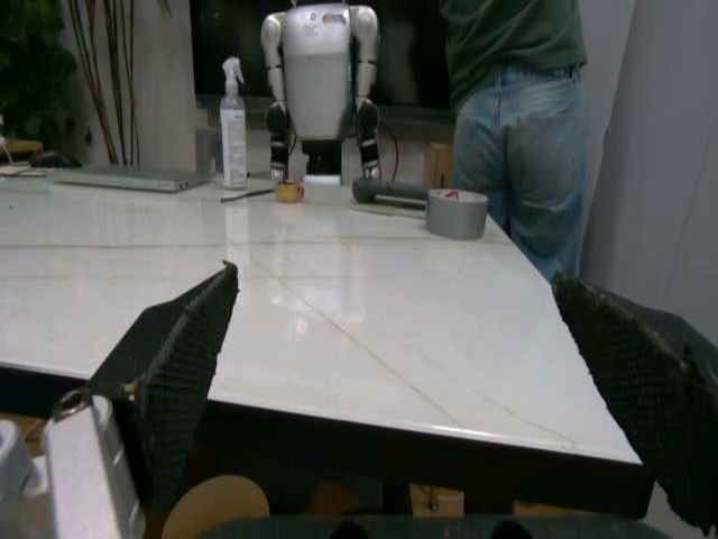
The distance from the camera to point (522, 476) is 242 mm.
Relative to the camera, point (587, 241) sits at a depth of 1234 mm.
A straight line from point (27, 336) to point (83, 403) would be 323 mm long.
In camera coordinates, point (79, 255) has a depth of 458 mm.
